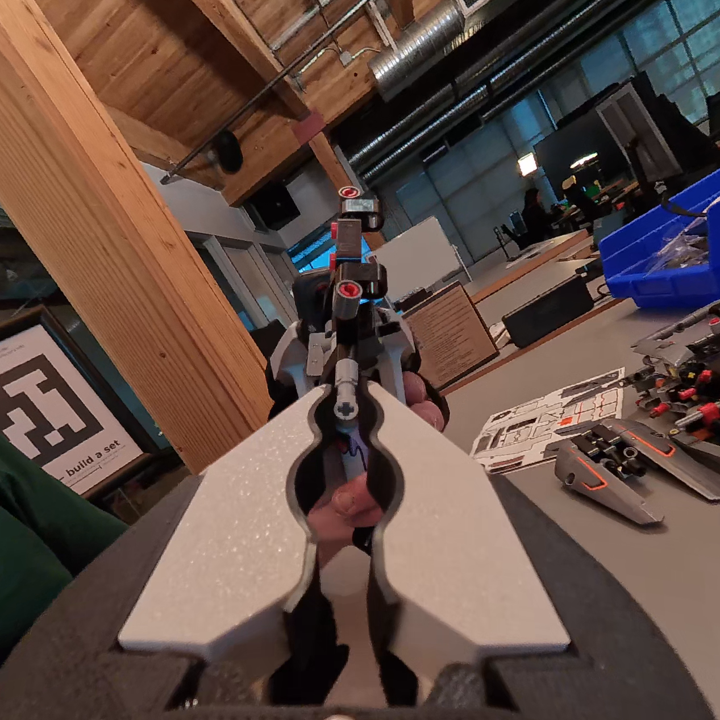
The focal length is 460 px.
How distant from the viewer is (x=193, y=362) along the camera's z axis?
748 millimetres

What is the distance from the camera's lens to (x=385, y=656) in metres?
0.25

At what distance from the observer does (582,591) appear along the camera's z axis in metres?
0.07

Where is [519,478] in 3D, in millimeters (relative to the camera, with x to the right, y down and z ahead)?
(135, 106, 378)

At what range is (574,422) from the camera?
1.386ft

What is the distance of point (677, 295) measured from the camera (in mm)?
520

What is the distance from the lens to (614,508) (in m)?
0.27

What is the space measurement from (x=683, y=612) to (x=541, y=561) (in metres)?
0.18

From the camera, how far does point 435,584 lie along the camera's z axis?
0.07m

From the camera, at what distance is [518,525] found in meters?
0.08

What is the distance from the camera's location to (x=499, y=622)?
0.06 m

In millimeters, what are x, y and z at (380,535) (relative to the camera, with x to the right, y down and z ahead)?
(4, 32, 77)

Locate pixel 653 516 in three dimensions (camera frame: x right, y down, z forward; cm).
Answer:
(16.1, 9.0, 24.5)
